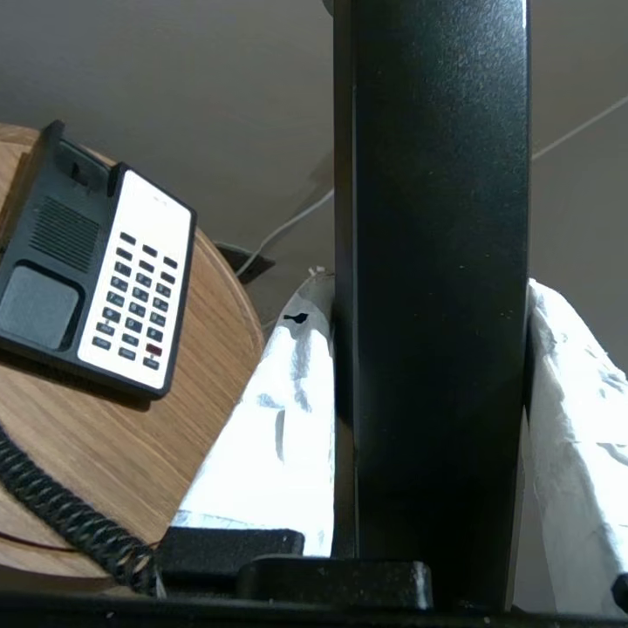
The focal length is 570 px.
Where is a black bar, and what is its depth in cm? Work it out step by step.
Location: (432, 149)
Edges: (336, 304), (525, 303)
Size in the image = √((525 - 336)² + (304 - 303)²) = 189 px
Real size ≈ 3.8 cm
Distance from the camera = focal length · real size / size in the image = 570 · 3.8 / 189 = 11.5 cm
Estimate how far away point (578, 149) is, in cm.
106.2
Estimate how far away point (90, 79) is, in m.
0.622
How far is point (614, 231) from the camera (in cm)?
101.4
